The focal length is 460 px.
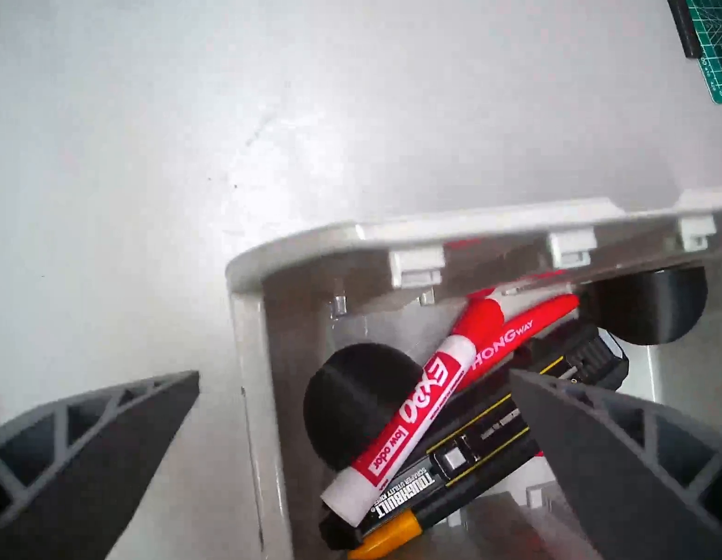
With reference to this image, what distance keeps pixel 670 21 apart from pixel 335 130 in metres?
0.25

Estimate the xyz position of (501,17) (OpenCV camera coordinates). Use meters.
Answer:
(0.084, -0.155, 0.251)

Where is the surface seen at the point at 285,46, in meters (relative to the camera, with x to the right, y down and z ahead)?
(-0.041, -0.127, 0.235)

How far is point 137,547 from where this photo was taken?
8.21 inches

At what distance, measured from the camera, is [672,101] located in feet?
0.86

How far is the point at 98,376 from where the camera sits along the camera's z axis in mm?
213

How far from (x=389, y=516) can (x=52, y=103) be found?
267 mm

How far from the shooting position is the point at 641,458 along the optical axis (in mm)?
66

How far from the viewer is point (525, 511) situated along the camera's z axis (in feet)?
0.76

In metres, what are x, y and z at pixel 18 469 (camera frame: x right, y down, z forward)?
(-0.056, 0.032, 0.066)

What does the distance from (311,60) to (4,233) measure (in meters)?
0.19

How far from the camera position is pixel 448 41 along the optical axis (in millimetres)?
246

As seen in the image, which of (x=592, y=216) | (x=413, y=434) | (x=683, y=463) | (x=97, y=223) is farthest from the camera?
(x=97, y=223)

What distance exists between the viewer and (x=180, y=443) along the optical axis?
0.21 m

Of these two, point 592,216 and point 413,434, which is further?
point 413,434

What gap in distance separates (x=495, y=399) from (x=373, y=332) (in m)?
0.07

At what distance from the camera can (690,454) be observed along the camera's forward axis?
0.07 meters

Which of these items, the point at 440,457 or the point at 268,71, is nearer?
the point at 440,457

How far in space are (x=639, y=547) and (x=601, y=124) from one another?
251mm

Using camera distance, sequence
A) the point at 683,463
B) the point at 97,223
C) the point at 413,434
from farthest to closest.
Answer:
the point at 97,223 → the point at 413,434 → the point at 683,463

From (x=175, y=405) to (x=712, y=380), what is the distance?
245 millimetres

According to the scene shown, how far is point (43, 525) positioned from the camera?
0.192 ft

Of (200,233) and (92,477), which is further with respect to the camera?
(200,233)
